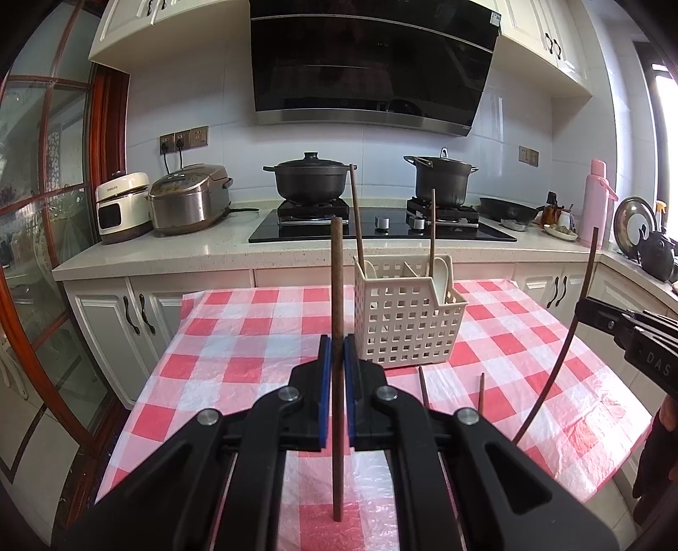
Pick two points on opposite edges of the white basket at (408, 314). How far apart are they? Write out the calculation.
Actual span: about 16.2 cm
Edge pixels: (409, 255), (411, 366)
Span in pixels = sqrt((411 - 409)^2 + (366 - 255)^2) = 111 px
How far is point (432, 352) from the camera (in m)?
0.354
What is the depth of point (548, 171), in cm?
111.0
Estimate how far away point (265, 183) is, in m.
1.050
